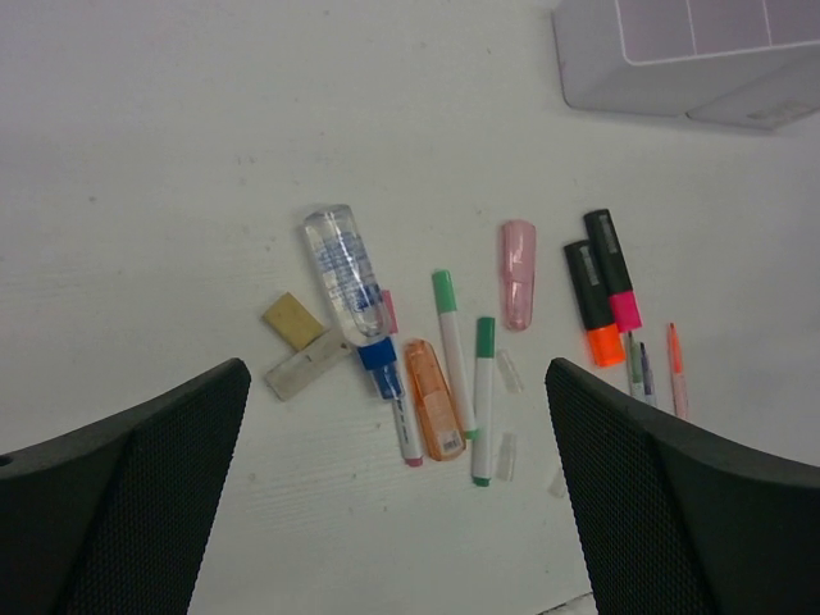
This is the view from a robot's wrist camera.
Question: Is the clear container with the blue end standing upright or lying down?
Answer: lying down

Question: need width of the pink eraser near 516,288
Measure in m. Format: JSON
Answer: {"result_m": 0.027}

Question: What would you say the width of the tan block near 294,319 is? Measure in m. Format: JSON
Answer: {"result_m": 0.023}

Question: Length of the pink eraser near 516,288 (longest side)? Measure in m. Format: JSON
Answer: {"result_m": 0.085}

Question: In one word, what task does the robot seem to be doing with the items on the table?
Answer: tidying

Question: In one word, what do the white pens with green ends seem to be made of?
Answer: plastic

